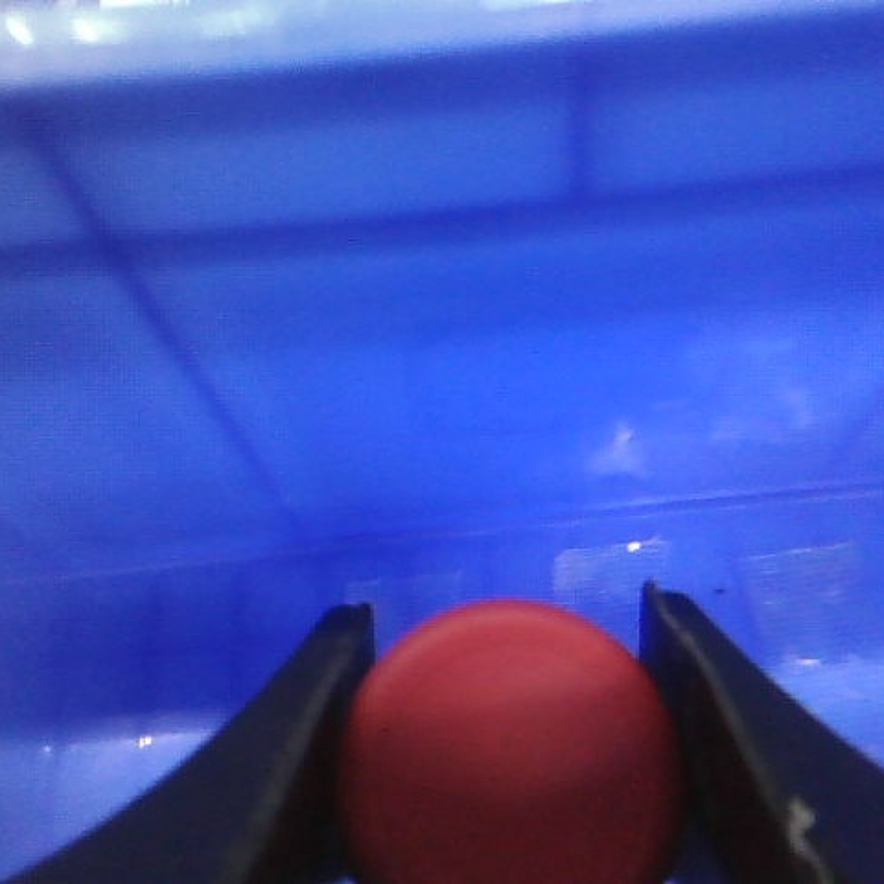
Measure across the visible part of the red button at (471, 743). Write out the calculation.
Real size ≈ 3.5 cm
Endpoints: (345, 743), (674, 743)
Apparent size = 674 - 345 = 329 px
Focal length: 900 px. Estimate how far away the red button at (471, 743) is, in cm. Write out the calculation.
Distance from the camera = focal length × real size / apparent size = 900 × 3.5 / 329 = 9.6 cm
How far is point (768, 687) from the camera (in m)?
0.090
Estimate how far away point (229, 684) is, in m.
0.223
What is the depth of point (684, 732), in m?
0.096
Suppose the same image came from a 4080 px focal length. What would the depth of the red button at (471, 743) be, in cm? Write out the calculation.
Distance from the camera = focal length × real size / apparent size = 4080 × 3.5 / 329 = 43.4 cm
